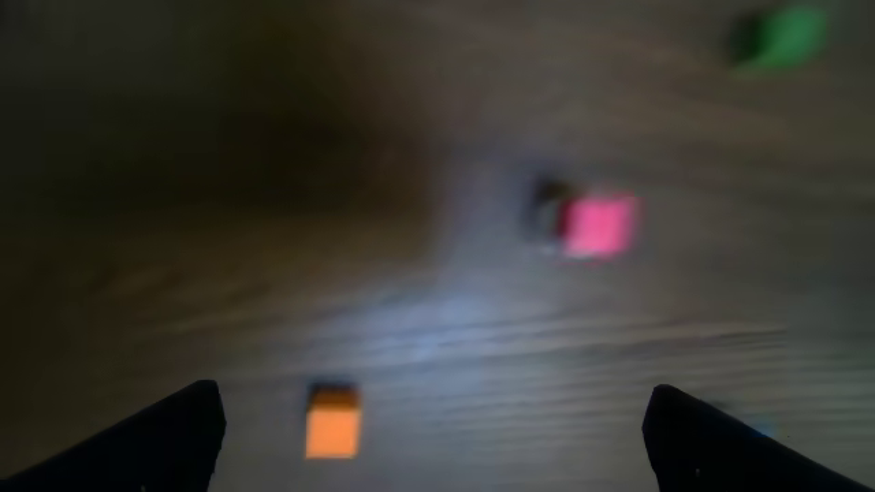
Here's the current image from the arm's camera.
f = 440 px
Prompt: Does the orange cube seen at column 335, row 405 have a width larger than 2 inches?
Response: no

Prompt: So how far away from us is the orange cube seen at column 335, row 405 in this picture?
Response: 24.2 centimeters

